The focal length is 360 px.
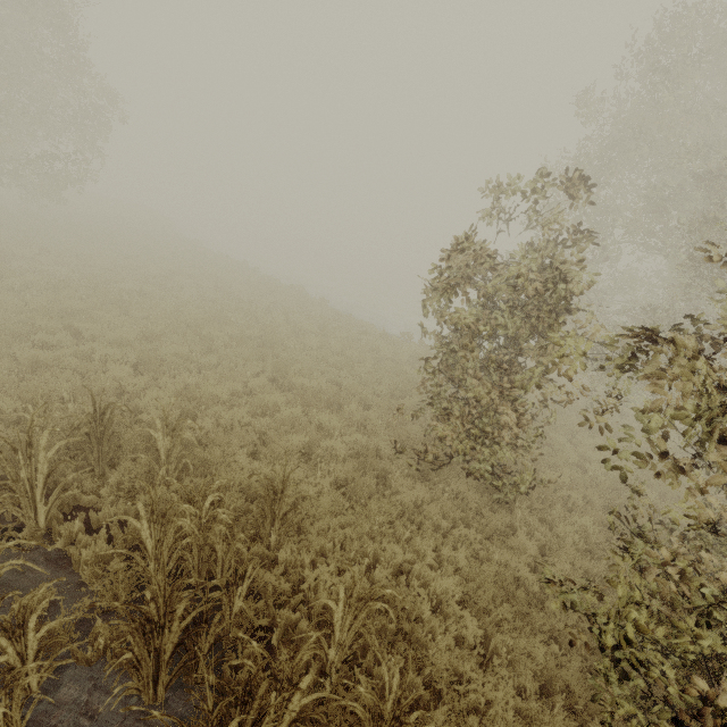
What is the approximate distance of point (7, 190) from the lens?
1109 inches

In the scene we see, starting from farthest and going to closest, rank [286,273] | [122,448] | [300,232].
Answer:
[300,232] > [286,273] > [122,448]

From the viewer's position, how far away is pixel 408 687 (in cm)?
426

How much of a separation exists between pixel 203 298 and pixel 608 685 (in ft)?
52.7

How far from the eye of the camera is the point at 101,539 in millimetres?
4828

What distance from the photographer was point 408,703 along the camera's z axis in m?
2.87

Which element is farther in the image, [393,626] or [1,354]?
[1,354]

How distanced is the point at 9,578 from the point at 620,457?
6851 millimetres

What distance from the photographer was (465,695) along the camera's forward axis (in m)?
4.32

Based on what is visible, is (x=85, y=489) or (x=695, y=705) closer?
(x=695, y=705)

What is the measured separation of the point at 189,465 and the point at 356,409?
4.26 metres

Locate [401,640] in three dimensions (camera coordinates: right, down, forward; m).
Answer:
(0.47, 3.40, 4.47)

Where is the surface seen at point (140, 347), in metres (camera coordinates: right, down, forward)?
(-6.08, -0.45, 9.91)

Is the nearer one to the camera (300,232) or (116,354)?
(116,354)

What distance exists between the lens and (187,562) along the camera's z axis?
4.52m

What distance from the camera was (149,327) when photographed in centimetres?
1038

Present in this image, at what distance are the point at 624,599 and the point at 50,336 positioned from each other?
455 inches

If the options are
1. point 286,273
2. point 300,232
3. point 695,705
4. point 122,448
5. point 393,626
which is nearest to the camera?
point 695,705

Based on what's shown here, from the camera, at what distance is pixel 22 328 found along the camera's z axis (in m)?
9.24
